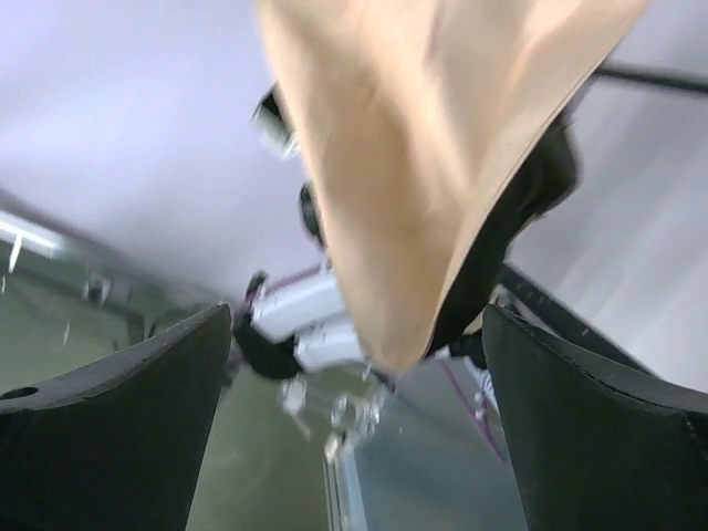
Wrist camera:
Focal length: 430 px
Of the two, the spot at pixel (472, 339) and the spot at pixel (295, 174), the one nearest the camera is the spot at pixel (472, 339).
Measured from the camera, the spot at pixel (143, 94) sits behind the spot at pixel (620, 347) by 17.2 centimeters.
In camera coordinates, the spot at pixel (155, 148) has a depth of 67.1 centimeters.
From the lens, the spot at pixel (74, 24) is about 58.3 centimeters away.
The spot at pixel (183, 72) appears at a camera distance of 62.8 centimeters.
